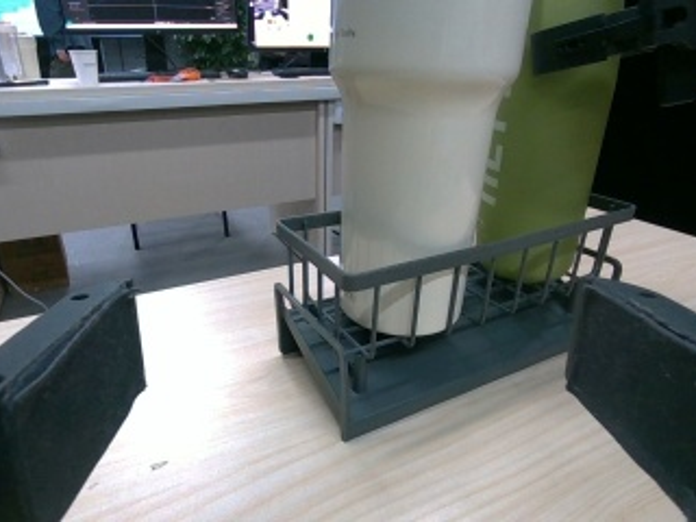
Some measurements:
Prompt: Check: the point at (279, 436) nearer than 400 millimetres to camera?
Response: yep

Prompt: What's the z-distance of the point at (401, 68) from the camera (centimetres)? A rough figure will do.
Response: The camera is 21 centimetres from the point at (401, 68).

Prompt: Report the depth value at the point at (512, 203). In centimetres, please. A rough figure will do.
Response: Around 33 centimetres.

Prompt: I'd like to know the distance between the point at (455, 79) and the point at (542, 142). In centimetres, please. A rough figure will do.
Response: Somewhere around 12 centimetres.

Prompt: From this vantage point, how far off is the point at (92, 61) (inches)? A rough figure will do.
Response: Roughly 51 inches.

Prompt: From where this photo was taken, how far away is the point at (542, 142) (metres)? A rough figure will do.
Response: 0.30 metres or so.

